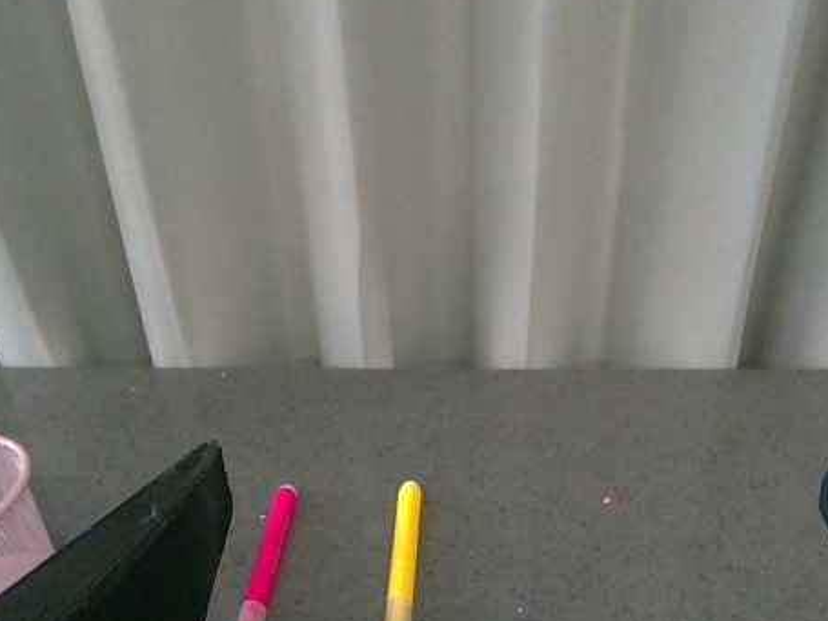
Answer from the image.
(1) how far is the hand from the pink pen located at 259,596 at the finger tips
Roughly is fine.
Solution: around 38 centimeters
